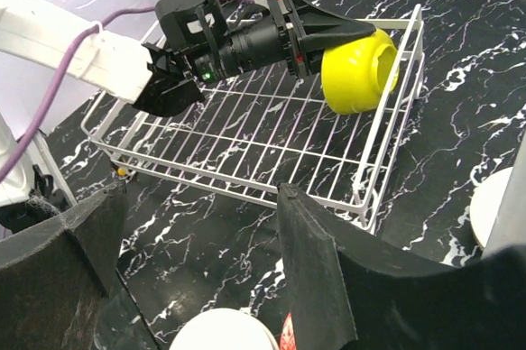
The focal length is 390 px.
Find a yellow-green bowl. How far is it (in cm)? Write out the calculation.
Position in the image: (355, 68)
Endpoints: (323, 90), (394, 61)
Apparent size = sqrt((394 - 323)^2 + (90 - 61)^2) = 77 px
Physical size ≈ 8.5 cm
Depth = focal length * physical size / apparent size = 390 * 8.5 / 77 = 43.1 cm
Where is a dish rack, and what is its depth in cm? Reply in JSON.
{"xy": [281, 140], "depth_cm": 58.5}
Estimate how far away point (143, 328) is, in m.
0.50
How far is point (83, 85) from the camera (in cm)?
85.6
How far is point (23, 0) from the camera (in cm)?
37.2
